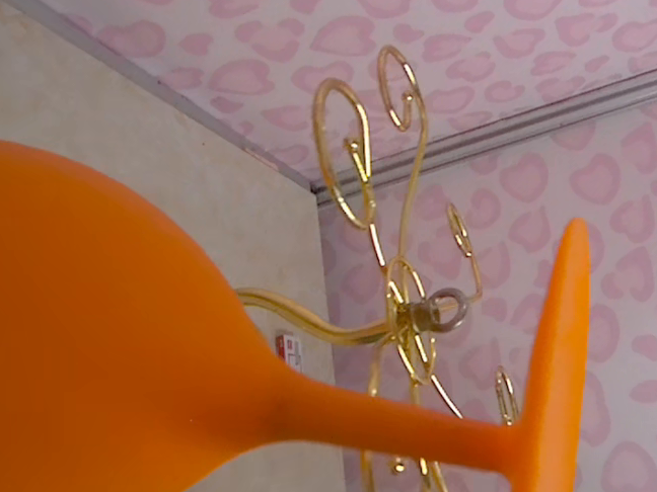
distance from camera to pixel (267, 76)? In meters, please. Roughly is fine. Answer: 0.81
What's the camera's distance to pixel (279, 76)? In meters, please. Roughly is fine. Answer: 0.81
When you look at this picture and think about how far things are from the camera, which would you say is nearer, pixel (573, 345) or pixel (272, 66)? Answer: pixel (573, 345)
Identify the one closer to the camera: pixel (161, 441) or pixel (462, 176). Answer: pixel (161, 441)
